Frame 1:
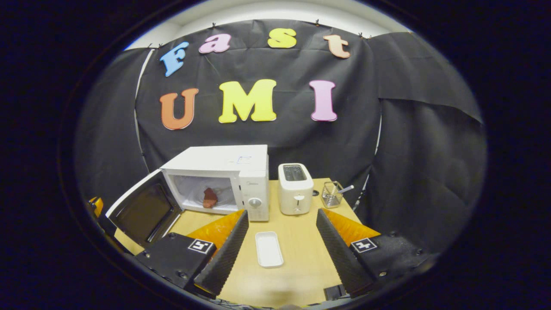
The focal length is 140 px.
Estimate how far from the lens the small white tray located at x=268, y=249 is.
350 mm.
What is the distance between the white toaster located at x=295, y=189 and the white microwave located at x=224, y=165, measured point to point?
260 mm.
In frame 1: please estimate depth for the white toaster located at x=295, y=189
474 mm.
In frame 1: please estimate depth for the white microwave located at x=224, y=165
428 mm.
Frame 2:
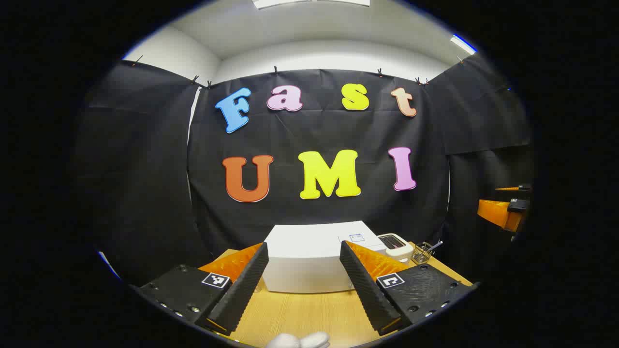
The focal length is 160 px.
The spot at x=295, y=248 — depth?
409 mm.
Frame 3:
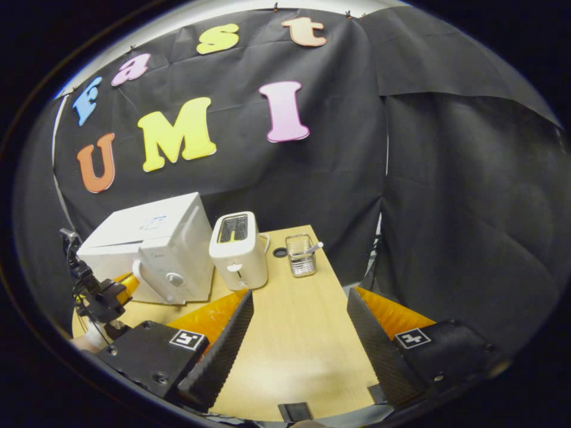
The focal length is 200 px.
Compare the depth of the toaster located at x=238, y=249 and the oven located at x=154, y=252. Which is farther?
The toaster.
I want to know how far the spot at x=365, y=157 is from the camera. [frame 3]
795 mm.
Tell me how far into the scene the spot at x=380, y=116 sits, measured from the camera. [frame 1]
762 mm.
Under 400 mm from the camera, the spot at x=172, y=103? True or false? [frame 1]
False.
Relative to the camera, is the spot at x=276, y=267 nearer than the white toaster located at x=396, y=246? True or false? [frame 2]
True.
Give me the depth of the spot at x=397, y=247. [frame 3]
865 mm.
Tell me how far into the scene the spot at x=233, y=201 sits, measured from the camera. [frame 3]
807 mm.
